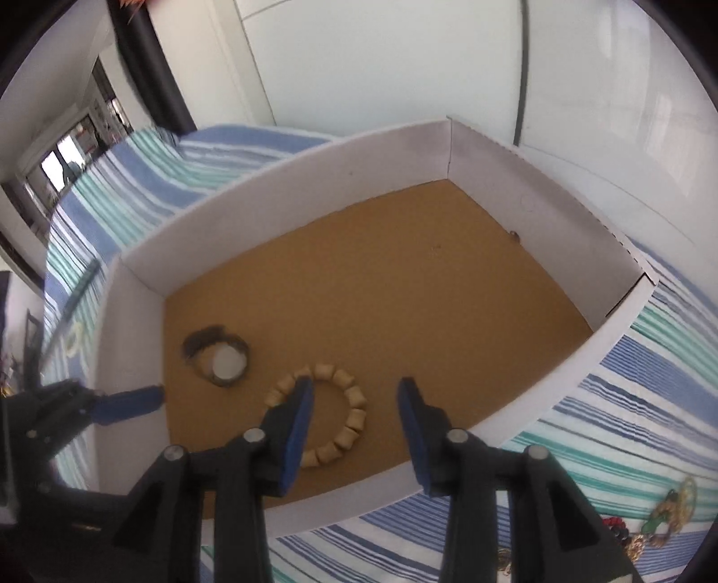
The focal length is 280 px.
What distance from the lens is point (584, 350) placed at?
0.117m

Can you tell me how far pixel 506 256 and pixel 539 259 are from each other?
41 millimetres

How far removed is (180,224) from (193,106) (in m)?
0.564

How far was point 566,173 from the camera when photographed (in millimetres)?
281

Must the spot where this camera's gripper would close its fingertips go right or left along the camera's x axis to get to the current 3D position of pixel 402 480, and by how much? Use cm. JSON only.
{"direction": "right", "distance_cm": 1.8}

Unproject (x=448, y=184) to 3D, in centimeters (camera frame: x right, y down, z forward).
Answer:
(13.1, -17.4, 35.4)

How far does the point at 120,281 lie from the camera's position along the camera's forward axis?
8.46 inches

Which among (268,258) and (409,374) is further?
(268,258)

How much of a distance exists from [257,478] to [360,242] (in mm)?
273

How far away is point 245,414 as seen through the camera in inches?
8.41

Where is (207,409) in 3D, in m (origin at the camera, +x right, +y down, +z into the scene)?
(-0.139, 0.097, 0.220)

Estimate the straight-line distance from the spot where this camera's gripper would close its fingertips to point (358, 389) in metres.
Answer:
0.089

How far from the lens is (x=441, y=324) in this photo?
0.237 meters

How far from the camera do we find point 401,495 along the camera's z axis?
3.77 inches

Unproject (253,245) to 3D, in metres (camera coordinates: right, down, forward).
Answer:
(-0.126, -0.074, 0.317)

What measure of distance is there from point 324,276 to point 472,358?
0.166 m

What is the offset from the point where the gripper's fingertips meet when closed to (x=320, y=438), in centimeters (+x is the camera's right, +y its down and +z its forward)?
(-2.9, 6.6, 6.7)

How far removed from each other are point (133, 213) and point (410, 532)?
78.0cm

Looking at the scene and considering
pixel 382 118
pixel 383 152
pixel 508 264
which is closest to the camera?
pixel 508 264

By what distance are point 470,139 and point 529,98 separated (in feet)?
0.383

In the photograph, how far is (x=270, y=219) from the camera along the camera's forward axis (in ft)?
0.991

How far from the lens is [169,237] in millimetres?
242

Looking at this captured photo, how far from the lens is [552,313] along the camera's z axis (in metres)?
0.225

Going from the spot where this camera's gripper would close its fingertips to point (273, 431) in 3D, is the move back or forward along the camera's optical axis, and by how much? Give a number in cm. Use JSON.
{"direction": "back", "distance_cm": 4.6}

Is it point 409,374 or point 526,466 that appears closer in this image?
point 526,466

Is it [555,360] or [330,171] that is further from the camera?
[330,171]

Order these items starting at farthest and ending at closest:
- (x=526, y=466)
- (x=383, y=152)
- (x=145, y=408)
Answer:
(x=383, y=152), (x=145, y=408), (x=526, y=466)
